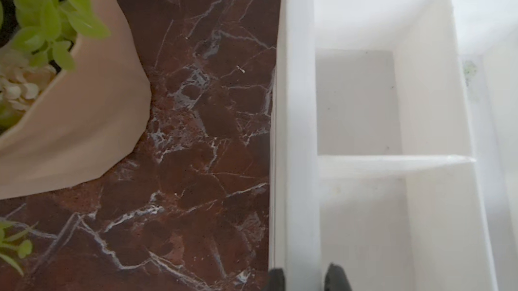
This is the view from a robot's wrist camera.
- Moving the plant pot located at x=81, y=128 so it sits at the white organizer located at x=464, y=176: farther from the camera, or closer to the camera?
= closer
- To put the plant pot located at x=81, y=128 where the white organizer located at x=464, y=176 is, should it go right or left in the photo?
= right
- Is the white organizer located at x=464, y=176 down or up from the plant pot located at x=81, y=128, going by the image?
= down
